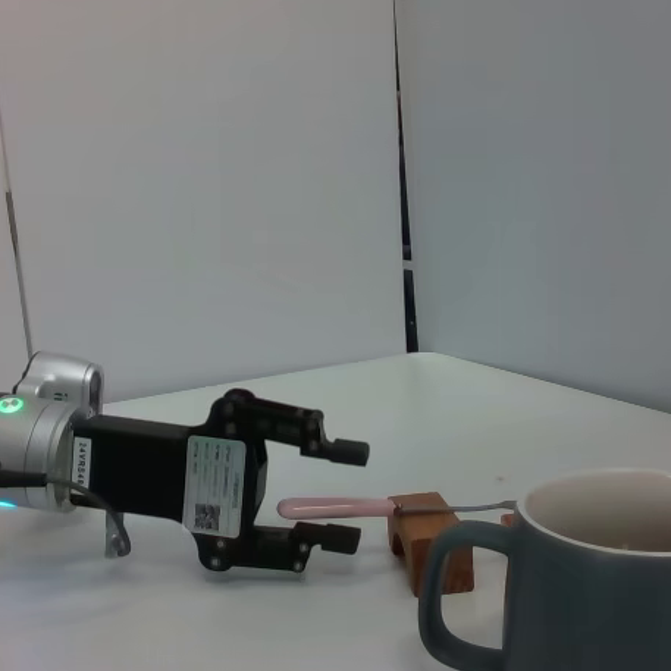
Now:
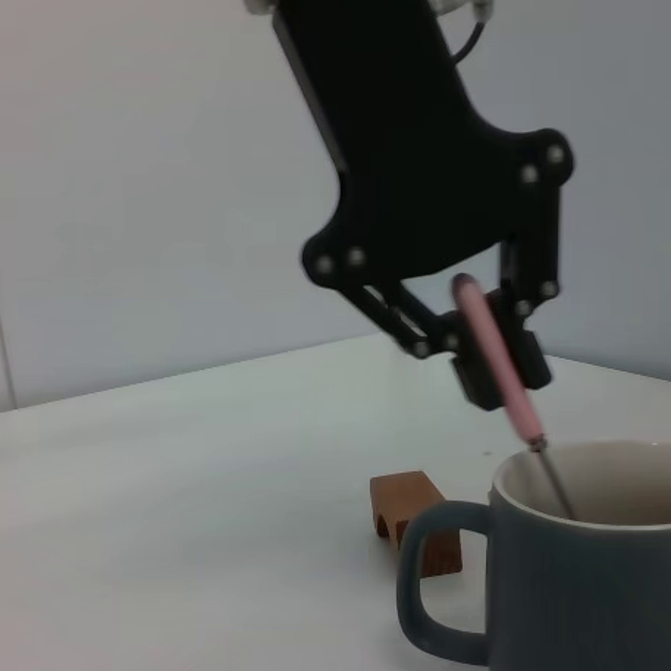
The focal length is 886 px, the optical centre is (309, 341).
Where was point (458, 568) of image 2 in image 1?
[470, 587]
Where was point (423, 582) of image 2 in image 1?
[443, 599]
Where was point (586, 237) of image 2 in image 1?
[603, 271]
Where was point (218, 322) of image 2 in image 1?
[237, 337]
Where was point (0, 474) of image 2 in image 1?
hidden
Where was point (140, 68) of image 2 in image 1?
[175, 88]
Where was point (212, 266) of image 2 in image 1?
[234, 282]
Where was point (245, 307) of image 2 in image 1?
[265, 324]
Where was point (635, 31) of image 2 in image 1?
[659, 75]
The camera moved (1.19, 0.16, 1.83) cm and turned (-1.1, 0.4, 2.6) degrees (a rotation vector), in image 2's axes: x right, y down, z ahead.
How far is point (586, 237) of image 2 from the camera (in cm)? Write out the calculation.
Match in image 1: (603, 271)
Lens distortion: small
Without the rotation = (603, 271) rotated by (1.1, -0.4, -2.6) degrees = (593, 241)
Disparity in x = 593 - 586 = 7 px, too small to triangulate
Depth by eye ≈ 73.3 cm
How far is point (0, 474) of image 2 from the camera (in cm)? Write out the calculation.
Match in image 1: hidden, so can't triangulate
Depth by eye ≈ 63.7 cm
